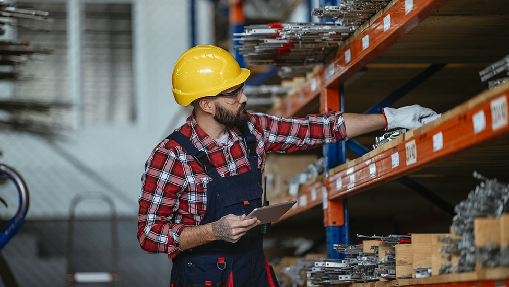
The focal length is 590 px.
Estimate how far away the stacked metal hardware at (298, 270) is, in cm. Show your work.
Edges: (290, 280), (323, 258)
Real size ≈ 29.8 cm
Size in the image = √((323 - 290)² + (280 - 258)²) = 40 px
Distance = focal length × real size / size in the image = 590 × 29.8 / 40 = 439.6 cm
